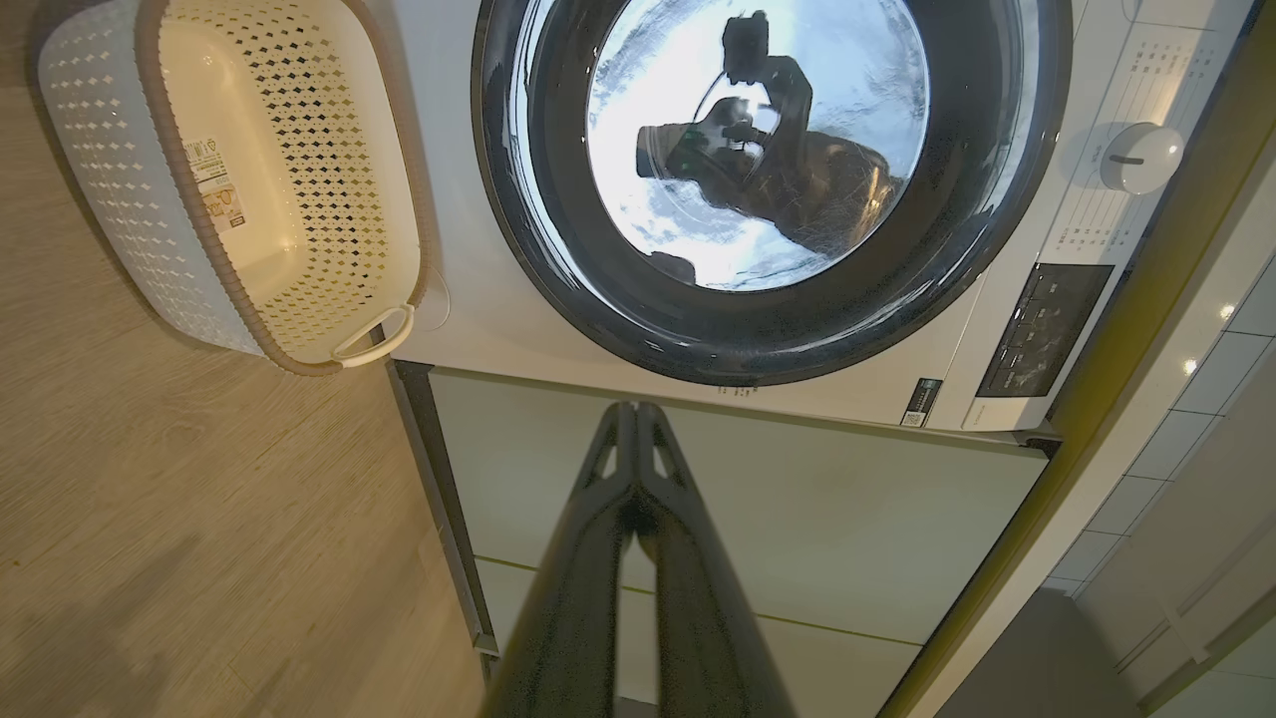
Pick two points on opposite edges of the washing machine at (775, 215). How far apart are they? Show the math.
True size ≈ 70.6 cm
Edge pixels: (437, 215), (1150, 215)
Size in pixels = 1150 - 437 = 713 px
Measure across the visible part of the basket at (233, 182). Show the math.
True size ≈ 26.9 cm
Edge pixels: (106, 234), (410, 112)
Size in pixels = √((410 - 106)² + (234 - 112)²) = 328 px
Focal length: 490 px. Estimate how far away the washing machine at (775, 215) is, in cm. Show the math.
Depth = focal length × true size / size in pixels = 490 × 70.6 / 713 = 48.5 cm
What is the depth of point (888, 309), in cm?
46.4
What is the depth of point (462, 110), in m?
0.488
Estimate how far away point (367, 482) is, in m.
0.711
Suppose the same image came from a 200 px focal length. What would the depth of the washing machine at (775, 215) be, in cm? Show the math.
Depth = focal length × true size / size in pixels = 200 × 70.6 / 713 = 19.8 cm
